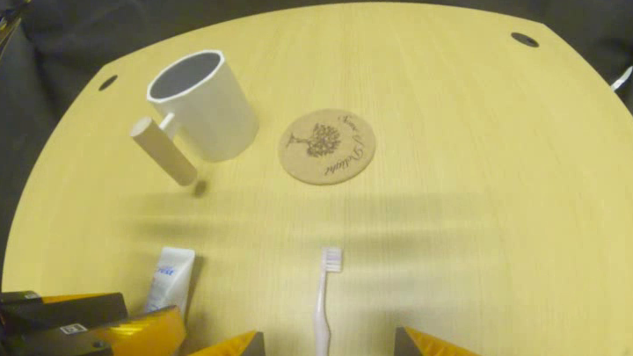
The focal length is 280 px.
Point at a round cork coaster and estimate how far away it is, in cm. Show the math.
Pixel: (327, 143)
Endpoints: (279, 146), (374, 146)
Size in the image = 374 - 279 = 95 px
Physical size ≈ 9.1 cm
Depth = focal length * physical size / size in the image = 280 * 9.1 / 95 = 26.8 cm
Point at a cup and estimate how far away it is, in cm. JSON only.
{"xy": [194, 92], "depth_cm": 18.7}
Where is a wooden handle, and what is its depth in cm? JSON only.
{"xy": [148, 134], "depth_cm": 16.4}
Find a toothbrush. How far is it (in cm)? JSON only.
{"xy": [331, 253], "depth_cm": 21.5}
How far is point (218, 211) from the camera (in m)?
0.246
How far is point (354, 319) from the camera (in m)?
0.192
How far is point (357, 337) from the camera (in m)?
0.186
